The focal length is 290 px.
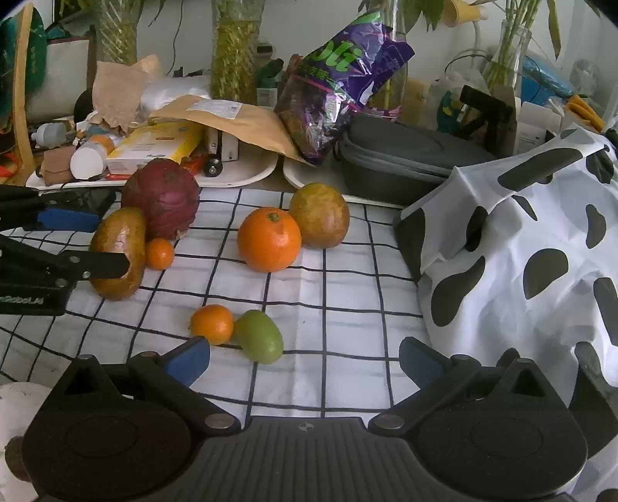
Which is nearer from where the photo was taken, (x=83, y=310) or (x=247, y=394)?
(x=247, y=394)

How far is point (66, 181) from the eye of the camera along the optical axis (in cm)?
28.4

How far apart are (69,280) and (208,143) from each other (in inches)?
11.18

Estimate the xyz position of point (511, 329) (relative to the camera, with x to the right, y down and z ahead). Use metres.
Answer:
(0.151, 0.044, 0.170)

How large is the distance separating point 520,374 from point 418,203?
0.752ft

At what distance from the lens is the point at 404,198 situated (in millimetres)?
280

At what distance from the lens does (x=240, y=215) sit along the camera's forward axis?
28.5 cm

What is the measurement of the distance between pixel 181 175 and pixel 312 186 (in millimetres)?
116

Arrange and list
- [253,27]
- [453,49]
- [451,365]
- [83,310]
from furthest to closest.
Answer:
[453,49]
[253,27]
[83,310]
[451,365]

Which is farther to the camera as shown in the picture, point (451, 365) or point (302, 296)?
point (302, 296)

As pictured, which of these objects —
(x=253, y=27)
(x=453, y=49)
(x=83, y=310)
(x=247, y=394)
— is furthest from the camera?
(x=453, y=49)

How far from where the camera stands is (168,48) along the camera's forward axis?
68.0 cm

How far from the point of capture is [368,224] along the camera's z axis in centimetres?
29.6

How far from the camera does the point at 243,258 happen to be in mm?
230

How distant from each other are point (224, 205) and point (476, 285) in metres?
0.249

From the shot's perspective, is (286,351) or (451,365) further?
(286,351)

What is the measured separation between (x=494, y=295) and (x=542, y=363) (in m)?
0.065

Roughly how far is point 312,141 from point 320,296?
0.637ft

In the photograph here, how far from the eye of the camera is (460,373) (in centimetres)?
7.4

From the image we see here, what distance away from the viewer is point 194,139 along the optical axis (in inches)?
13.50

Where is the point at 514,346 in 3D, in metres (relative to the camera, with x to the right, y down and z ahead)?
(0.150, 0.056, 0.163)

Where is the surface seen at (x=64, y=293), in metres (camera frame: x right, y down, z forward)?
(-0.128, 0.013, 0.113)

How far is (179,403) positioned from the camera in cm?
6.0
